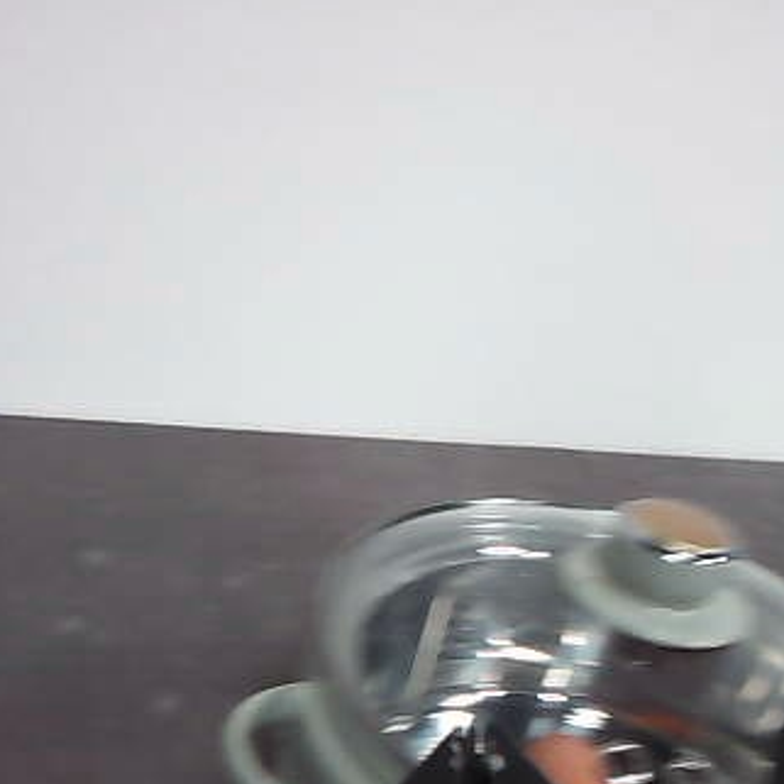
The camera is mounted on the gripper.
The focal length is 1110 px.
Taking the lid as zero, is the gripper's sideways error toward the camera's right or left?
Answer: left
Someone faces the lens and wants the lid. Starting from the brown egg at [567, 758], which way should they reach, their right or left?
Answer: left
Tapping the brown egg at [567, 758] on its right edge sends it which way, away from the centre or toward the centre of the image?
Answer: toward the centre
